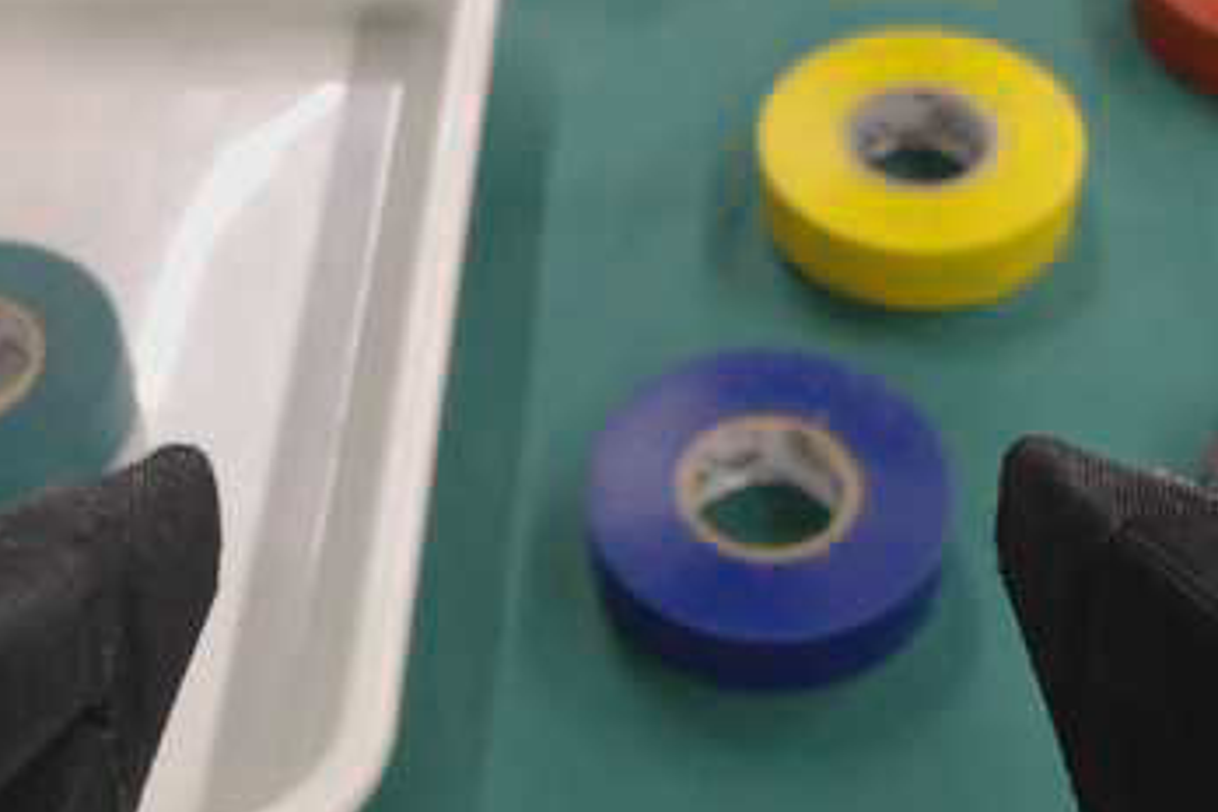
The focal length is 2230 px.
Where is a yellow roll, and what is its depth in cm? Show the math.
Position in the image: (922, 148)
Endpoints: (761, 168), (1083, 168)
Apparent size = 1083 − 761 = 322 px
True size ≈ 7.3 cm
Depth = focal length × true size / apparent size = 2230 × 7.3 / 322 = 50.6 cm
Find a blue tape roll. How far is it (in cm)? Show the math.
Position in the image: (803, 614)
Endpoints: (589, 519), (946, 519)
Apparent size = 946 − 589 = 357 px
True size ≈ 7.1 cm
Depth = focal length × true size / apparent size = 2230 × 7.1 / 357 = 44.4 cm
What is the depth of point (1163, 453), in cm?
47.6
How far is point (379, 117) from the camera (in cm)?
55.2
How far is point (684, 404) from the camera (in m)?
0.47
